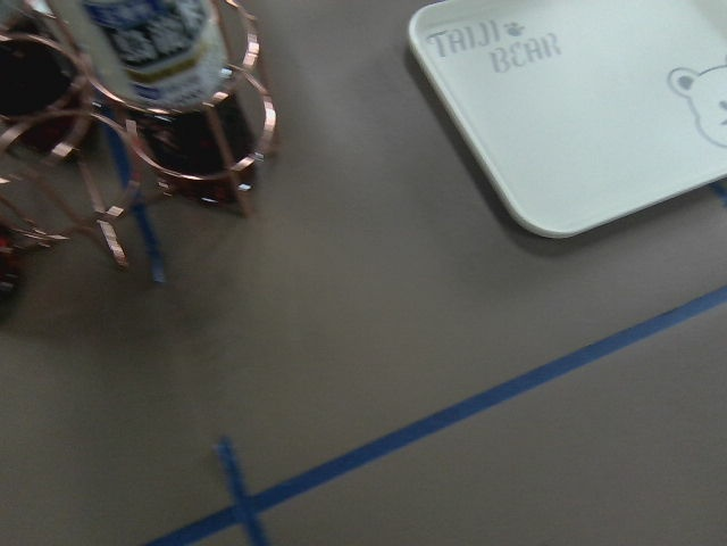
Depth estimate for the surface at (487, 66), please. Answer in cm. 43.4 centimeters
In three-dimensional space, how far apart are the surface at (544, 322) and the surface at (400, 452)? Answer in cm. 13.1 centimeters
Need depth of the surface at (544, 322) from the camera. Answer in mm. 360 millimeters
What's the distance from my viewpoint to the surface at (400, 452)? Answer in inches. 13.2 inches
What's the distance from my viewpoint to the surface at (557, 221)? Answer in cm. 38.1 centimeters
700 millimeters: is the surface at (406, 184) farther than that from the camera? No
